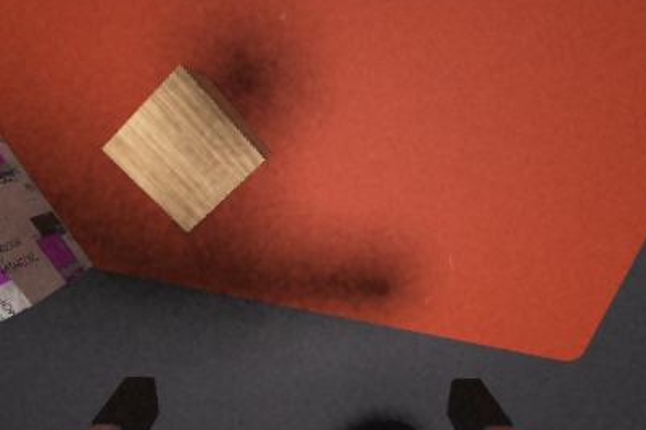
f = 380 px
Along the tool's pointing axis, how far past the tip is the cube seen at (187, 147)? approx. 4.3 centimeters
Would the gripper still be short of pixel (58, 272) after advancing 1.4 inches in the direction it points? yes
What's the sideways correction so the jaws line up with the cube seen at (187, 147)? left 4.5 centimeters
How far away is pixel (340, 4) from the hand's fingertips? approx. 16.8 centimeters
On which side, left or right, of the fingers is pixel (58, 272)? left
